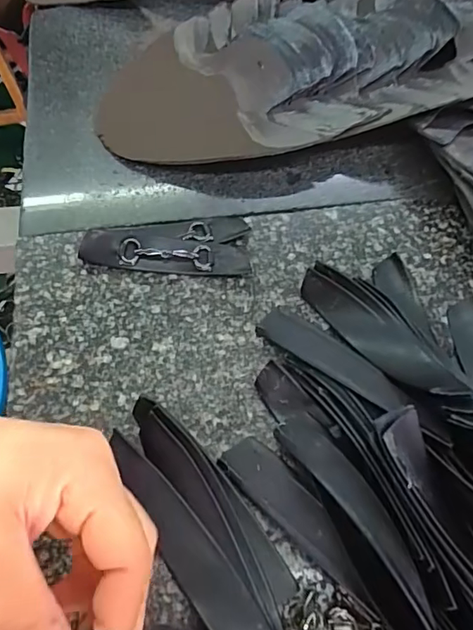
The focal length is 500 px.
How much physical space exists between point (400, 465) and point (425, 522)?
24 mm

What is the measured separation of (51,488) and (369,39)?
464mm

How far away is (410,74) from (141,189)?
269 millimetres

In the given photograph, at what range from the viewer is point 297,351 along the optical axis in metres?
0.32

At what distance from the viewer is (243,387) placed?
320 mm

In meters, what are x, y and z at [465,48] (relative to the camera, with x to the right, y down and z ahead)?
(0.215, -0.254, 0.469)

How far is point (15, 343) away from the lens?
31.5 cm

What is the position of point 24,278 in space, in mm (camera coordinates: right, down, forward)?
(-150, -26, 335)

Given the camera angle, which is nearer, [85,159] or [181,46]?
[85,159]

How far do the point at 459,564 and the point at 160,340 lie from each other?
18.9 cm

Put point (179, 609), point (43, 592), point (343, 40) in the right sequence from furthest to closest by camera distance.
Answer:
point (343, 40)
point (179, 609)
point (43, 592)

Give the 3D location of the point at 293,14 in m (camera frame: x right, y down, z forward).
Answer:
(0.056, -0.292, 0.456)

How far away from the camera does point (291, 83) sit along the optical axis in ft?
1.38

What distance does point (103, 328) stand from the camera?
12.87 inches

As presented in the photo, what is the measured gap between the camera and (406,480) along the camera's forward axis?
0.26 m

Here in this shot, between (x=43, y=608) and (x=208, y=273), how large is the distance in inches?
8.86

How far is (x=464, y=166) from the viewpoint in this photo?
38.9cm

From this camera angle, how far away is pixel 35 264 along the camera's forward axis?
342 millimetres

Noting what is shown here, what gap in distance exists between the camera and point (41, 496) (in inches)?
7.02

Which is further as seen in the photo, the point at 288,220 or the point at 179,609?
the point at 288,220

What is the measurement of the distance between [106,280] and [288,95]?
0.23 meters

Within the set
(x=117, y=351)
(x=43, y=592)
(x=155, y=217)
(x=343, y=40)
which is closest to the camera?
(x=43, y=592)

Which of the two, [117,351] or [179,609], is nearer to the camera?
[179,609]
